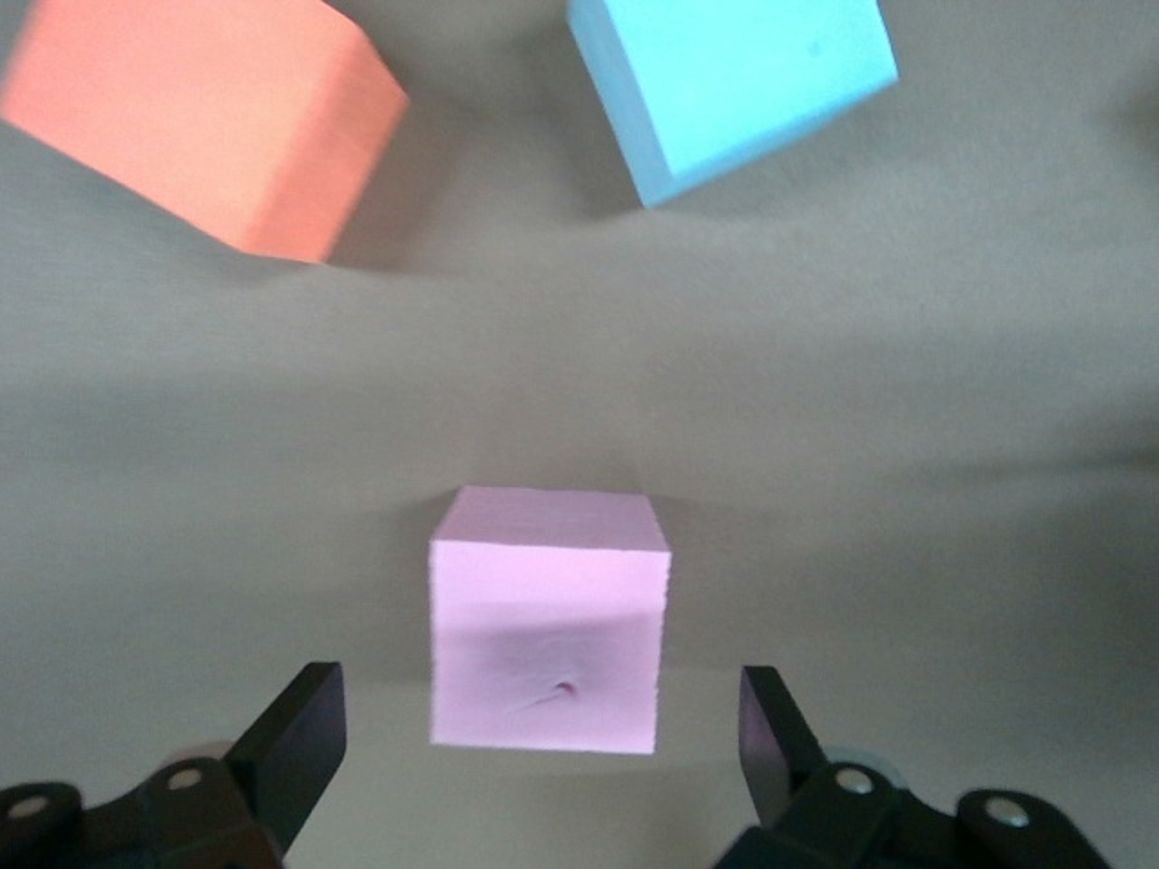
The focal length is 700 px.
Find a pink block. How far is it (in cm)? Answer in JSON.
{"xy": [549, 634], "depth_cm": 18.6}
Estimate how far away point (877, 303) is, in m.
0.23
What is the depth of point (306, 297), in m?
0.23
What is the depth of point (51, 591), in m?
0.24
